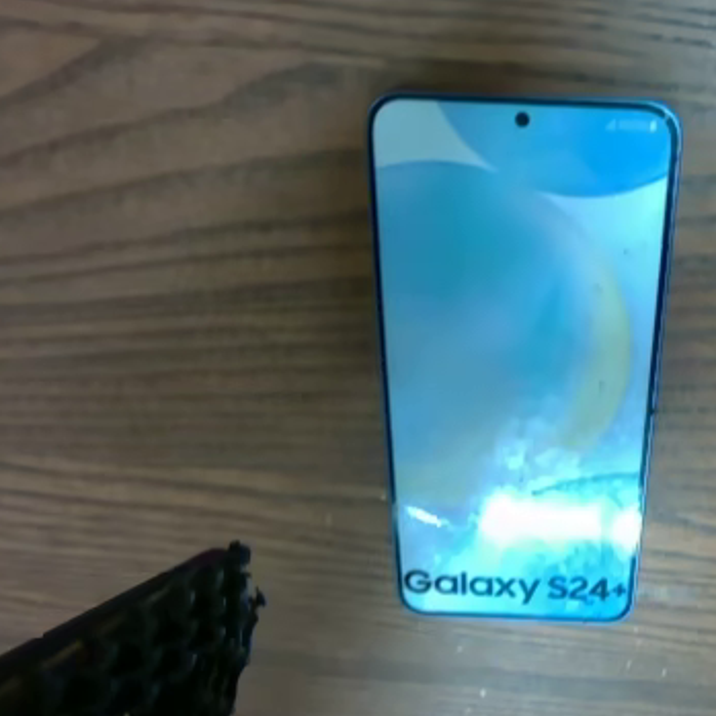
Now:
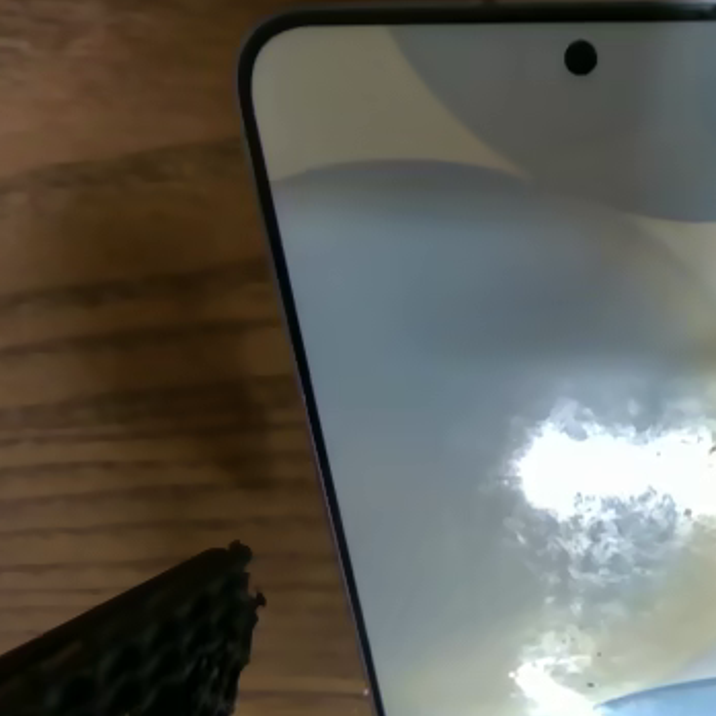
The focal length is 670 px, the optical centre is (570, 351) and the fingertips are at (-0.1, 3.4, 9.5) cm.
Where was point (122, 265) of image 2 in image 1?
[286, 211]
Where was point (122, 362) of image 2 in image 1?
[273, 266]
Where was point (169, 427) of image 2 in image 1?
[291, 307]
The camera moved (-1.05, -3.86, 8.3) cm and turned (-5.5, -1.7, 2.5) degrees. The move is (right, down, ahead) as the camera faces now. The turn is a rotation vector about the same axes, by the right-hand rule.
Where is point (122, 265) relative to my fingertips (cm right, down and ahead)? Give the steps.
Same point in image 1: (286, 211)
Lens distortion: small
Without the rotation = (286, 211) rotated by (5.5, 1.7, -2.5) degrees = (295, 157)
Disparity in x = 295 − 122 = 173 px
Pixels from centre = 295 − 570 = -275 px
Depth = (focal length × move right − pixels from centre × move ahead) / disparity = (670 × (-1.05) − (-275) × 8.3) / 173 = (-703.5 − (-2282.5)) / 173 = 1579 / 173 = 9.1 cm
Right of the camera = (x − centre x) × depth / focal length = (122 − 570) × 9.1 / 670 = -6.1 cm
Down from the camera = (y − centre y) × depth / focal length = (265 − 351) × 9.1 / 670 = -1.2 cm
Offset = (right, down, depth) − fingertips = (-6.1, -1.2, 9.1) − (-0.1, 3.4, 9.5) = (-6.0, -4.6, -0.4) cm
Between the fingers? no
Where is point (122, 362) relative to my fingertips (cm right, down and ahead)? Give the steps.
Same point in image 1: (273, 266)
Lens distortion: small
Without the rotation = (273, 266) rotated by (5.5, 1.7, -2.5) degrees = (287, 214)
Disparity in x = 287 − 122 = 165 px
Pixels from centre = 287 − 570 = -283 px
Depth = (focal length × move right − pixels from centre × move ahead) / disparity = (670 × (-1.05) − (-283) × 8.3) / 165 = (-703.5 − (-2348.9)) / 165 = 1645.4 / 165 = 10.0 cm
Right of the camera = (x − centre x) × depth / focal length = (122 − 570) × 10.0 / 670 = -6.7 cm
Down from the camera = (y − centre y) × depth / focal length = (362 − 351) × 10.0 / 670 = 0.2 cm
Offset = (right, down, depth) − fingertips = (-6.7, 0.2, 10.0) − (-0.1, 3.4, 9.5) = (-6.6, -3.2, 0.5) cm
Between the fingers? no
